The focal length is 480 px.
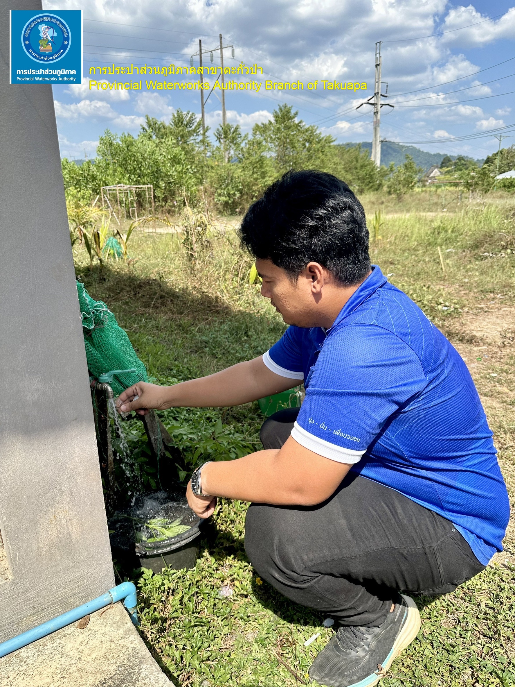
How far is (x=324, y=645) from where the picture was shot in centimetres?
179

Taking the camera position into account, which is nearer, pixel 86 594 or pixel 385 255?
pixel 86 594

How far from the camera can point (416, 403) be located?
1.39m

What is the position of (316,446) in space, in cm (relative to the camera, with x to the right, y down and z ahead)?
(16, 28, 131)

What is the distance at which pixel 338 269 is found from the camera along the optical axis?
4.68 ft

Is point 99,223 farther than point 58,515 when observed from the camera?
Yes

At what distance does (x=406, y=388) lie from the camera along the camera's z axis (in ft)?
4.35

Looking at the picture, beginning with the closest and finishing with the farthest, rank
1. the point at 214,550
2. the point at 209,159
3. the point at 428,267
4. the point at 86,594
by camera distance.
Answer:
the point at 86,594 → the point at 214,550 → the point at 428,267 → the point at 209,159

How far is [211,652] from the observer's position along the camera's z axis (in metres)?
1.71

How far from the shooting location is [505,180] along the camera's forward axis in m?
17.5

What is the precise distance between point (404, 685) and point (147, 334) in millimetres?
3880

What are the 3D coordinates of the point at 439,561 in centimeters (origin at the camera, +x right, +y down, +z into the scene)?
(57, 68, 149)

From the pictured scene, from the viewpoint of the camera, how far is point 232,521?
229cm

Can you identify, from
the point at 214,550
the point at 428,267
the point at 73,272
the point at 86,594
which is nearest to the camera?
the point at 73,272

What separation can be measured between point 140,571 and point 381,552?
992 mm

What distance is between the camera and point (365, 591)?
1.63 meters

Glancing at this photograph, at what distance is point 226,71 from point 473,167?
21093mm

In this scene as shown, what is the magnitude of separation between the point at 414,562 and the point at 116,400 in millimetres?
1230

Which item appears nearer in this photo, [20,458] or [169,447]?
[20,458]

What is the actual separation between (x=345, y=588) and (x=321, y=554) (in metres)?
0.18

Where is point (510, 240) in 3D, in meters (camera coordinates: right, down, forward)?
(4.57, -1.87, 8.61)

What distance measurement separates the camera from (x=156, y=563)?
1.88 m

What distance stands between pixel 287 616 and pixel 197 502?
0.69 m
